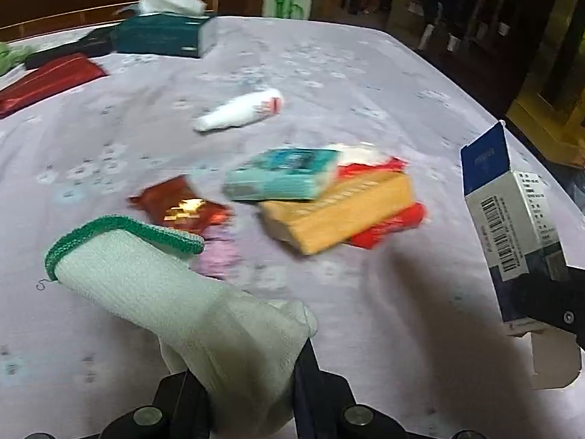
Prompt: With y measured upward from the image's bottom edge, is the y of the dark red foil wrapper greater than the y of the green cuff?
Response: yes

Prompt: Between the claim that the teal packet at (286, 173) is further left than the dark red foil wrapper and the claim that the dark red foil wrapper is further left than the teal packet at (286, 173), which is correct, the second claim or the first claim?
Response: the second claim

Prompt: If this photo were flipped left-to-right, would the teal packet at (286, 173) appear to the right or left of the dark red foil wrapper?
Response: left

Prompt: Sorting items by how far they are from the camera, closest first, does the dark red foil wrapper come after the green cuff?
Response: yes

Prompt: If a sonar at the camera pinged, whose echo would come back last, the green cuff or the teal packet at (286, 173)?
Response: the teal packet

Prompt: If the camera had to face the green cuff squarely, which way would it rotate, left or right?
Response: left

